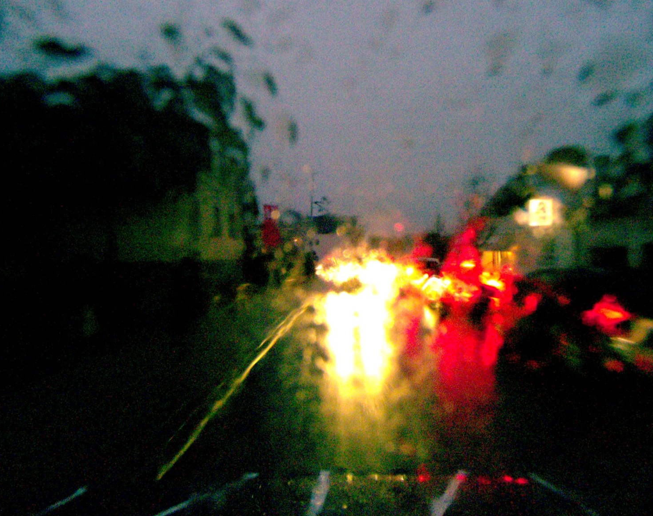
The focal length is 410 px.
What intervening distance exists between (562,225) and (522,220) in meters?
5.93

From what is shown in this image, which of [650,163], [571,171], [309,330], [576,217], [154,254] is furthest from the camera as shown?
[571,171]

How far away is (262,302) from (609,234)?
47.4ft

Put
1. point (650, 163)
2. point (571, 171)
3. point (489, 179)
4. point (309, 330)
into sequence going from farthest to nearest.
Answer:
point (571, 171) → point (489, 179) → point (650, 163) → point (309, 330)

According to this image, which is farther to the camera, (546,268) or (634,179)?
(546,268)

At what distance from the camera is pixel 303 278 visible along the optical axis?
27.8 metres

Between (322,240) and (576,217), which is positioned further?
(322,240)

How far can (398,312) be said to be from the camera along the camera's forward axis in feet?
42.9

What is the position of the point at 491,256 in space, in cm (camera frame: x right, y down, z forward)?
(1430, -7, 3570)

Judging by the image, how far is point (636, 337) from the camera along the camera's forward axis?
4605 millimetres

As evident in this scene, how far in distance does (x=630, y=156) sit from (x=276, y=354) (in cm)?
1951

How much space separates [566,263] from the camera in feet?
63.4

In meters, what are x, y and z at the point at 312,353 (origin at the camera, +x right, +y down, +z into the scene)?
(-0.29, 1.80, 7.56)

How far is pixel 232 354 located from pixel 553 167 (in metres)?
48.3

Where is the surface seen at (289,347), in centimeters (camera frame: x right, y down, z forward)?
(-79, 180, 808)

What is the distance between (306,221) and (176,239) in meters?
57.2

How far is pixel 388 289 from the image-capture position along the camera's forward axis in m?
23.6

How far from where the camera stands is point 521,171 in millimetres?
52245

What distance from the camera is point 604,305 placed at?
16.2 feet

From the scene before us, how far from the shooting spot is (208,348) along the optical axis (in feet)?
25.1

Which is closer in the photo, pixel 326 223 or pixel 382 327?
pixel 382 327

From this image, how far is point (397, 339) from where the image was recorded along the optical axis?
858 centimetres

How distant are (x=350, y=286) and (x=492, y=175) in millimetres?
9768
